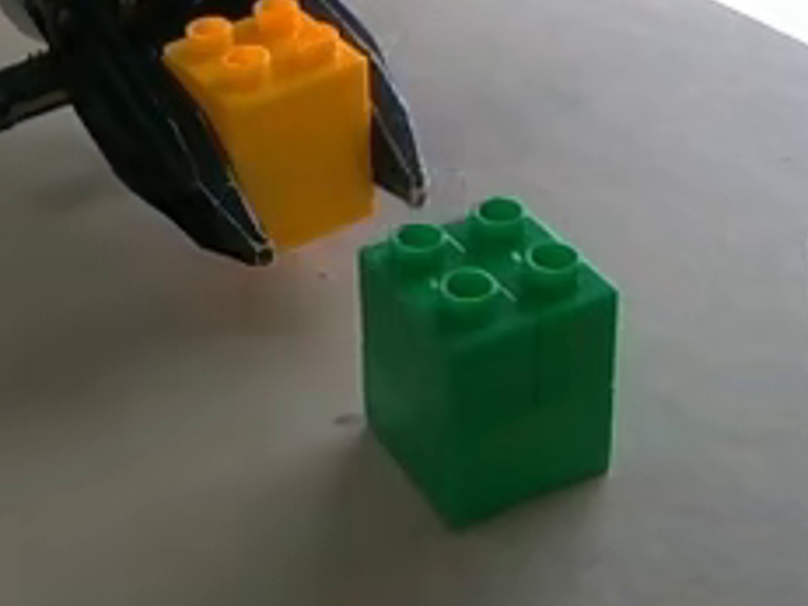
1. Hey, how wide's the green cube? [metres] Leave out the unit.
0.042
